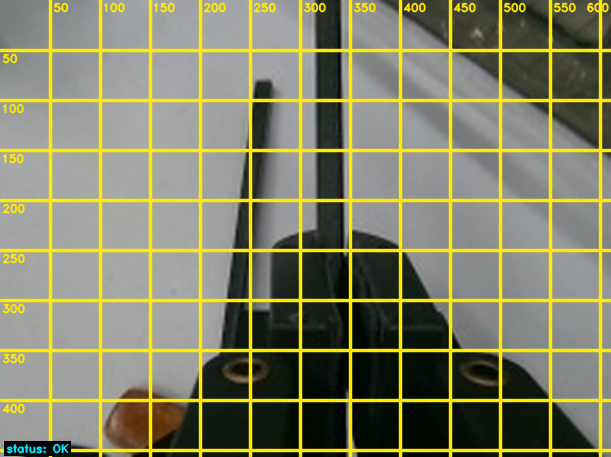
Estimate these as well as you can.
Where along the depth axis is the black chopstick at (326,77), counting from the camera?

11.0 cm

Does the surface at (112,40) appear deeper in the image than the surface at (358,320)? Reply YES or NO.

YES

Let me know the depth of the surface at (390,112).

20.0 cm

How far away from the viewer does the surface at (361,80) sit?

20.9 cm

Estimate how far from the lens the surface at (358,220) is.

18.0 cm

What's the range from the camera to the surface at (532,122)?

19.1 cm

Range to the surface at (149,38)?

23.5 cm

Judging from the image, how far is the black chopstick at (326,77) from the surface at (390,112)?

9.4 cm

